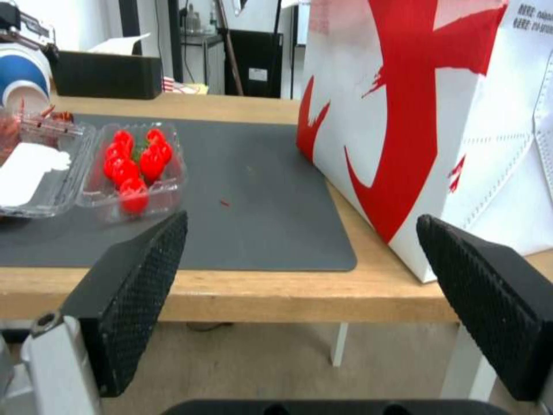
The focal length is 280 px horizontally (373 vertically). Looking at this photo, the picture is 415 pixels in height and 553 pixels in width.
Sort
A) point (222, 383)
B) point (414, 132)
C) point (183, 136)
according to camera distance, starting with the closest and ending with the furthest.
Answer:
point (414, 132) < point (183, 136) < point (222, 383)

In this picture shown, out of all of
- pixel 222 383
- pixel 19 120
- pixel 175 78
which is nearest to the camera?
pixel 19 120

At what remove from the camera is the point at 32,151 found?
1.092 feet

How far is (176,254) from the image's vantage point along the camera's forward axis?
0.11 metres

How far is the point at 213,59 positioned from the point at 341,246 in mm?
2126

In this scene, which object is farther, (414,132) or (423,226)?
(414,132)

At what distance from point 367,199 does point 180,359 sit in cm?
105.8

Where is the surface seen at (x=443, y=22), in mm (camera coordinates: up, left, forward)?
(100, -119, 196)

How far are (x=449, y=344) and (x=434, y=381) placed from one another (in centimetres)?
21.0

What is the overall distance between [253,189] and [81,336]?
30.5 cm

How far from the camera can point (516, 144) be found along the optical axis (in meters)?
0.22

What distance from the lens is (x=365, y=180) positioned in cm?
30.2

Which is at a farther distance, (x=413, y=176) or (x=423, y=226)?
(x=413, y=176)

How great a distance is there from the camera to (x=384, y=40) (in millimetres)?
247

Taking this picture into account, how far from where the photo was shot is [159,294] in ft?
0.32

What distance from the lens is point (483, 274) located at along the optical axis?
0.09m

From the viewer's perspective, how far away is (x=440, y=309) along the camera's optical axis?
0.24 m

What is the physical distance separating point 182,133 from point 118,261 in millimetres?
479

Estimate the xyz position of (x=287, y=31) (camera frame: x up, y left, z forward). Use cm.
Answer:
(123.4, -9.9, 257.0)

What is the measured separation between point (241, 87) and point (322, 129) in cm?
256.0

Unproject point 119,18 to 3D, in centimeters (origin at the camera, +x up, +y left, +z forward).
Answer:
(47.1, 51.8, 90.7)

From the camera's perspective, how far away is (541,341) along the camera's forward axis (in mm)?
71

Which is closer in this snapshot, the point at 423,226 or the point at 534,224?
the point at 423,226
